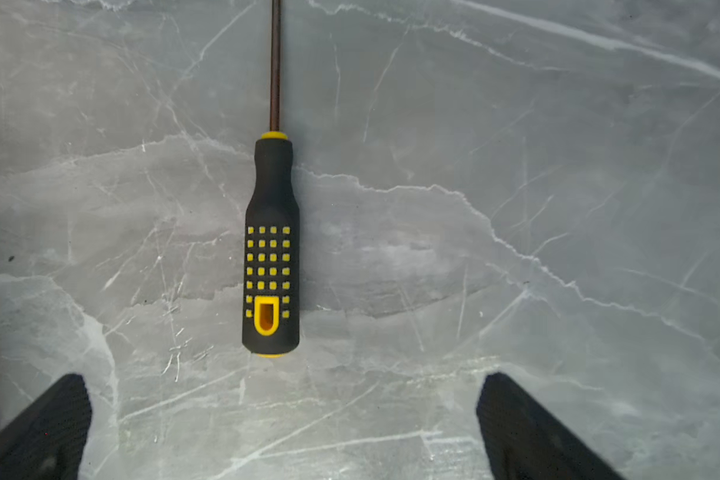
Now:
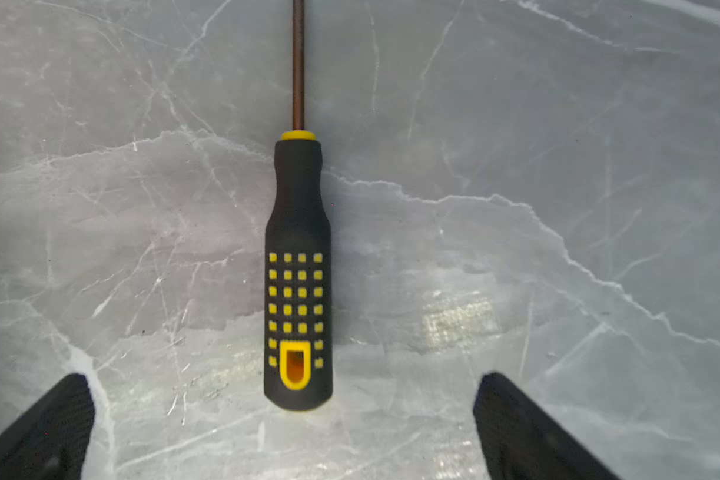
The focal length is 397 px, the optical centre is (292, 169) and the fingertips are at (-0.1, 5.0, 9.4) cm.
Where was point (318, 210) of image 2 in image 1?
[288, 195]
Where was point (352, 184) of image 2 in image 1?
[319, 177]
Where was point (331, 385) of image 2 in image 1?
[297, 335]
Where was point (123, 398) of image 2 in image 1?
[127, 359]
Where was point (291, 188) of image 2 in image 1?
[266, 176]
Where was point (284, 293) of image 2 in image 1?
[259, 258]
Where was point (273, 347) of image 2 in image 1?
[249, 302]
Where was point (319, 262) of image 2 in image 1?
[287, 233]
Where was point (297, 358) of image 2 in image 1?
[268, 310]
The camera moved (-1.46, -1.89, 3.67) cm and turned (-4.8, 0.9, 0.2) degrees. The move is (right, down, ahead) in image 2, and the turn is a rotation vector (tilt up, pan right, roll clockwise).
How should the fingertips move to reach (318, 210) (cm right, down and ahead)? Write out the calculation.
Match in image 1: (288, 195)
Lens distortion: small
Corrected for the turn = (288, 195) rotated by (4.8, -0.9, -0.2) degrees = (282, 162)
Shift in y = 162 - 210 = -48 px
Pixels from centre = 162 - 169 = -7 px
Depth = (focal length × move down - pixels from centre × move ahead) / shift = (397 × (-1.89) - (-7) × 3.67) / (-48) = (-750.33 - (-25.69)) / (-48) = -724.64 / (-48) = 15.1 cm
Right of the camera = (x - centre x) × depth / focal length = (318 - 292) × 15.1 / 397 = 1.0 cm
Down from the camera = (y - centre y) × depth / focal length = (210 - 169) × 15.1 / 397 = 1.6 cm
From the fingertips = (right, down, depth) - fingertips = (1.0, 1.6, 15.1) - (-0.1, 5.0, 9.4) = (1.1, -3.4, 5.7) cm
Between the fingers? no
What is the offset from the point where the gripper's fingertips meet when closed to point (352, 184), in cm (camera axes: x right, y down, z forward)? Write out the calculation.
Match in image 1: (319, 177)
Lens distortion: small
Corrected for the turn = (319, 177) rotated by (4.8, -0.9, -0.2) degrees = (313, 144)
Shift in y = 144 - 184 = -40 px
Pixels from centre = 144 - 169 = -25 px
Depth = (focal length × move down - pixels from centre × move ahead) / shift = (397 × (-1.89) - (-25) × 3.67) / (-40) = (-750.33 - (-91.75)) / (-40) = -658.58 / (-40) = 16.5 cm
Right of the camera = (x - centre x) × depth / focal length = (352 - 292) × 16.5 / 397 = 2.5 cm
Down from the camera = (y - centre y) × depth / focal length = (184 - 169) × 16.5 / 397 = 0.6 cm
From the fingertips = (right, down, depth) - fingertips = (2.5, 0.6, 16.5) - (-0.1, 5.0, 9.4) = (2.6, -4.4, 7.1) cm
Between the fingers? no
